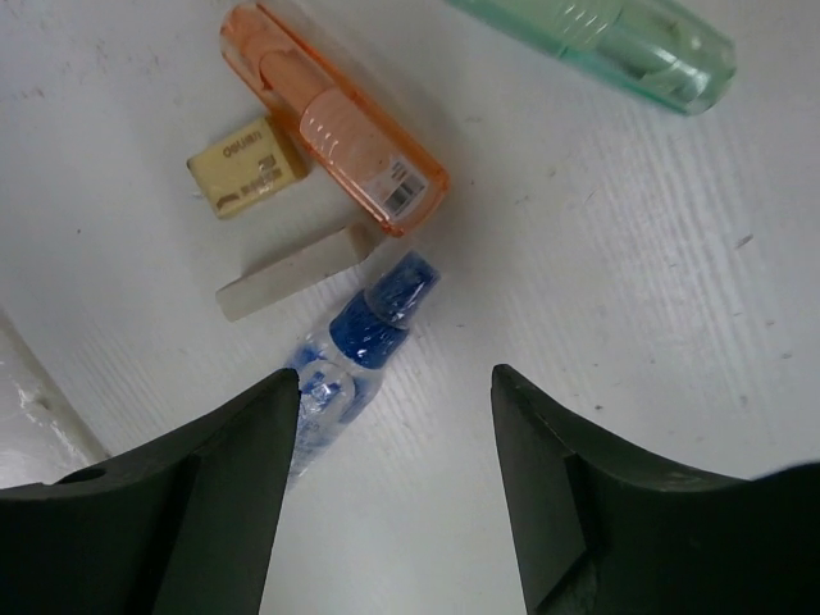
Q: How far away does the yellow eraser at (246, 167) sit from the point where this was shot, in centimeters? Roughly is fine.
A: 16 cm.
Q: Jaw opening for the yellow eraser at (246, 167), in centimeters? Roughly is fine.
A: I'd estimate 2 cm.
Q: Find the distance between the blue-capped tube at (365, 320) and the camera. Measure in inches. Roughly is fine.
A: 6 in from the camera.
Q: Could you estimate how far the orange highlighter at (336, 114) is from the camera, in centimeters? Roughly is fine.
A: 15 cm or so.
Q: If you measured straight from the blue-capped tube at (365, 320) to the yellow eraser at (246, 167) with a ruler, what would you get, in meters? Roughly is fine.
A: About 0.06 m, straight-line.
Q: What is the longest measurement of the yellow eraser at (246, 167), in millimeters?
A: I make the yellow eraser at (246, 167) about 35 mm.
